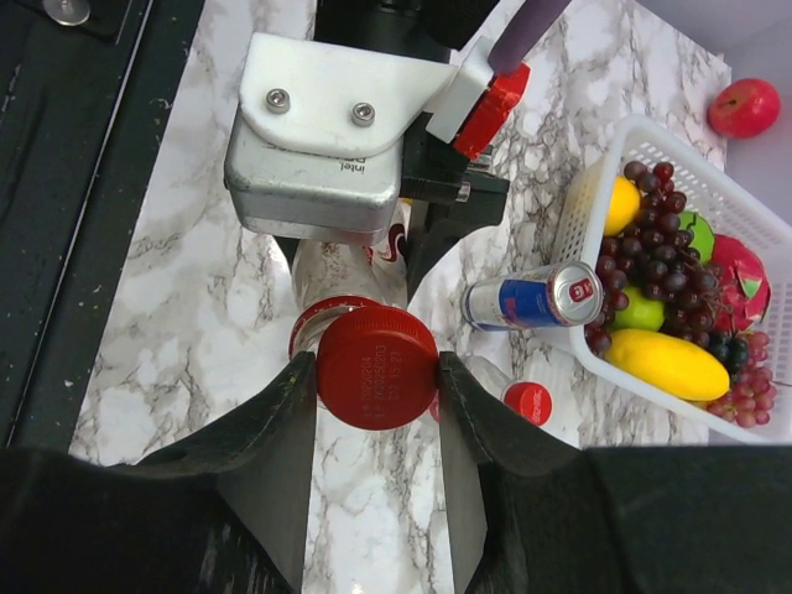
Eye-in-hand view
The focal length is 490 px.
Considering only the red cap at [378, 358] and the silver-blue soda can at [557, 293], is the red cap at [378, 358] in the foreground or the background? The foreground.
With a barrier placed midway between the silver-blue soda can at [557, 293] and the red cap at [378, 358], which side of it in the image, right or left, would the arm reach to grab the red cap at [378, 358]? Left.
